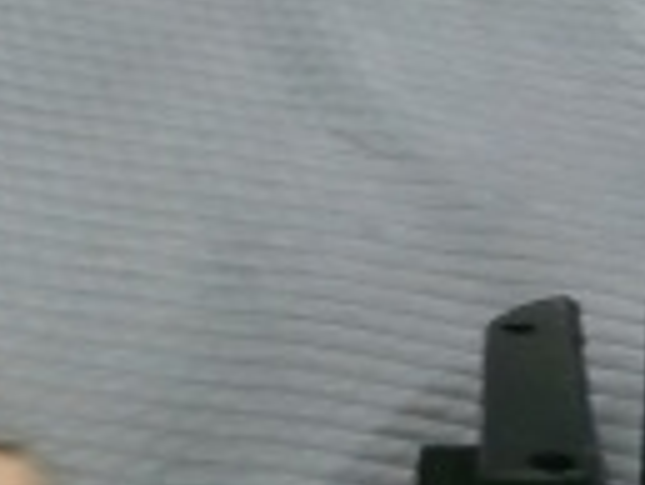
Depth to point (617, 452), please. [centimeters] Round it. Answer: 10 cm
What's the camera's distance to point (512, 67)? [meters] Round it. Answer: 0.14 m
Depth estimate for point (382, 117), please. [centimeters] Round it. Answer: 14 cm
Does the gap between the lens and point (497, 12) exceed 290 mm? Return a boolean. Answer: false
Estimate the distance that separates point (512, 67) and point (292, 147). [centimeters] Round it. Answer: 3 cm
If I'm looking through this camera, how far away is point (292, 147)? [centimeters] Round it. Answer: 13 cm
